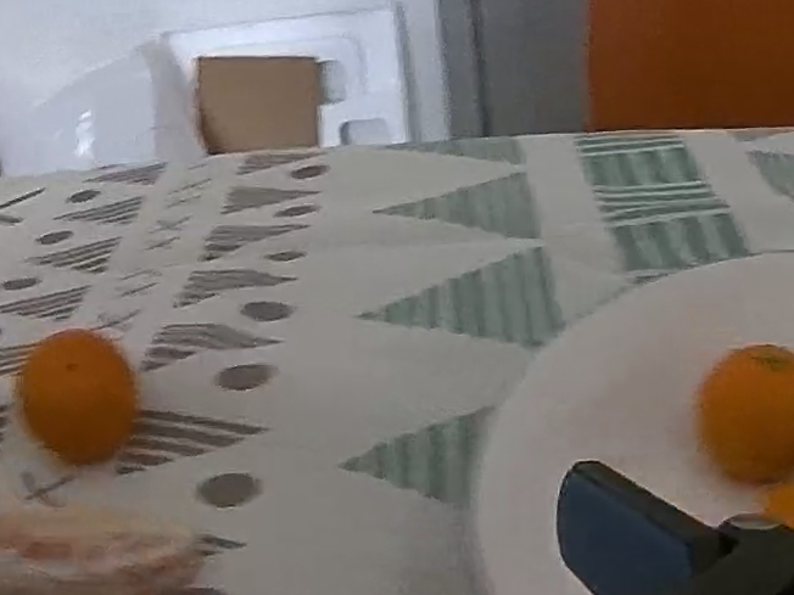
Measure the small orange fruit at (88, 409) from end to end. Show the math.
Real size ≈ 4.4 cm
Edges: (43, 341), (116, 452)
Apparent size = √((116 - 43)² + (452 - 341)²) = 133 px
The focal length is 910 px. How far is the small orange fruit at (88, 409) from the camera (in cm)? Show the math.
Depth = focal length × real size / apparent size = 910 × 4.4 / 133 = 30.1 cm
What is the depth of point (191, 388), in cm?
31.1
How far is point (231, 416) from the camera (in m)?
0.298
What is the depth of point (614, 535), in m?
0.106
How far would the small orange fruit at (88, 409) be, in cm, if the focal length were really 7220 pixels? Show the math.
Depth = focal length × real size / apparent size = 7220 × 4.4 / 133 = 238.9 cm
